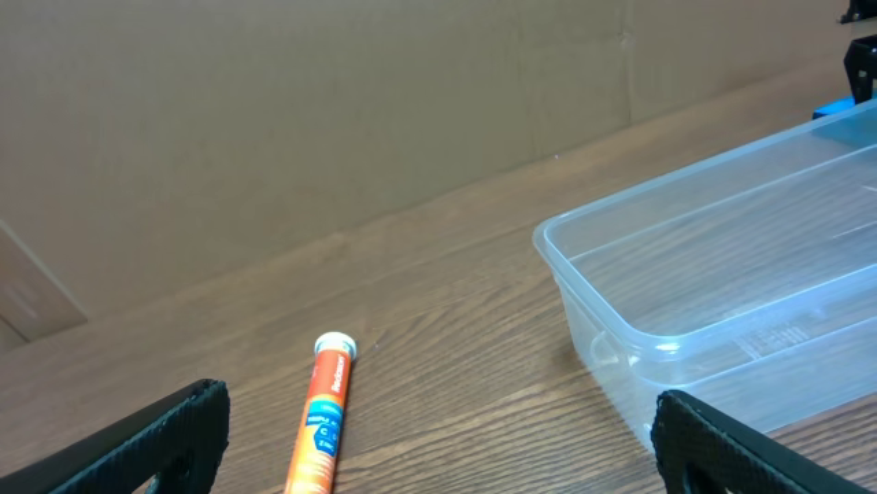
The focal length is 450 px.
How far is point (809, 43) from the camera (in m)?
0.63
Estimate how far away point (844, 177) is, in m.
0.31
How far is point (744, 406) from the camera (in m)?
0.21
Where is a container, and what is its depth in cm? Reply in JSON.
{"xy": [710, 265], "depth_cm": 34.1}
